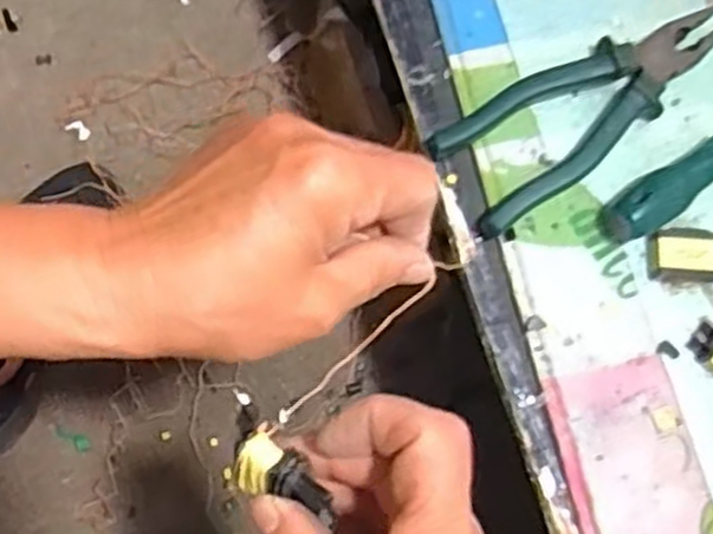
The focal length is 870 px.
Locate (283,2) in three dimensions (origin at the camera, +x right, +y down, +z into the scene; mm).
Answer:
(-69, -247, 813)

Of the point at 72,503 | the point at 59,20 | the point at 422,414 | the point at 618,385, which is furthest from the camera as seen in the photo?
the point at 59,20

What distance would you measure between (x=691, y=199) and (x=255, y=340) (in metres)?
0.326

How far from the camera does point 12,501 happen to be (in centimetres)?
72.6

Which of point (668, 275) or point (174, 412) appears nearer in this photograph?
point (668, 275)

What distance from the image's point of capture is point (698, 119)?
542 mm

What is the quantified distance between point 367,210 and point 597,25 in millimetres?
334

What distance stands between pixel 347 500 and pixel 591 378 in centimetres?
24.7

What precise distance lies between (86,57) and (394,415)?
0.660 metres

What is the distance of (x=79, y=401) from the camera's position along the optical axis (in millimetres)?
743

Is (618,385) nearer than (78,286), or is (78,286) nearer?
(78,286)

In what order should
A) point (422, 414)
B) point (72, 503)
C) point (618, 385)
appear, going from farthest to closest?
point (72, 503) → point (618, 385) → point (422, 414)

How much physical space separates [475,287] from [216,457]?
0.332 metres

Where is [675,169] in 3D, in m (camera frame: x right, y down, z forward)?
(0.185, -0.057, 0.510)

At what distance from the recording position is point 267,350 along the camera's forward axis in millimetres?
290

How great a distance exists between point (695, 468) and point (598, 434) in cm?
5.6

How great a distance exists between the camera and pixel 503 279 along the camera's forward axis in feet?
1.704

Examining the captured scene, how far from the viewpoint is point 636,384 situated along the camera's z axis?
1.645 ft

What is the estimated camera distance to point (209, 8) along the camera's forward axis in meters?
0.833

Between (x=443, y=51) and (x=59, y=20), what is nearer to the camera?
(x=443, y=51)

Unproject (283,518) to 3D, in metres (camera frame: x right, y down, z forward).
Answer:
(-0.024, 0.080, 0.280)

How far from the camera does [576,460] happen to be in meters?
0.492

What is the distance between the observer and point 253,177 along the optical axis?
27.8cm
